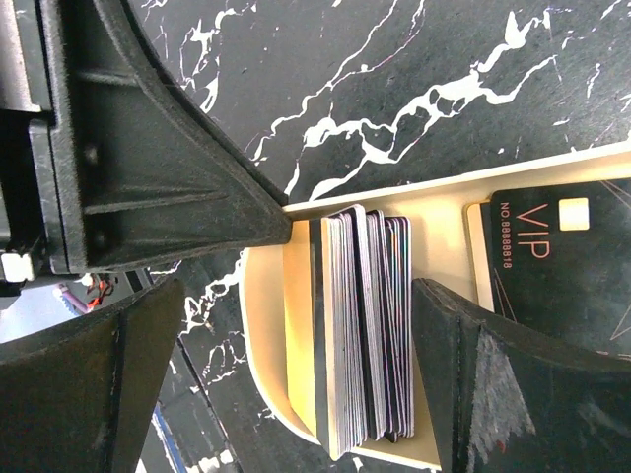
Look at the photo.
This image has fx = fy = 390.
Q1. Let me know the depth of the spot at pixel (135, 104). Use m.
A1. ~0.117 m

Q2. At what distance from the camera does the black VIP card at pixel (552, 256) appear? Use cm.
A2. ~13.1 cm

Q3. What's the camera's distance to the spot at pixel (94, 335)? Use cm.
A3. ~8.6 cm

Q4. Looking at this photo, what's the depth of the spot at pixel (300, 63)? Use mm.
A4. ~203 mm

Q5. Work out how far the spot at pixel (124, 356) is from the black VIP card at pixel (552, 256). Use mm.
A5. ~135 mm

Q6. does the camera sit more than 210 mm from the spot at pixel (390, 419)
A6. nope

